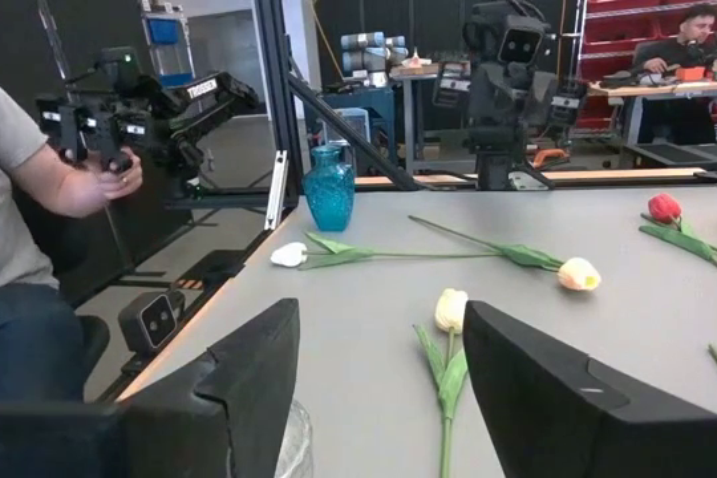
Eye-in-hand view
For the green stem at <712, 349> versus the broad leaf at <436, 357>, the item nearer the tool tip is the broad leaf.
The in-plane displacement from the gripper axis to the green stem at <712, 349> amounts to 29.4 cm to the right and 15.3 cm down.
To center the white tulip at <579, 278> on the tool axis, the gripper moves 22.8 cm to the right and 13.2 cm down.
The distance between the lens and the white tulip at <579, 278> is 43.4 cm.
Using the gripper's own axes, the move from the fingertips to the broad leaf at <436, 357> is 6.7 cm to the right, 16.7 cm down and 21.2 cm forward.
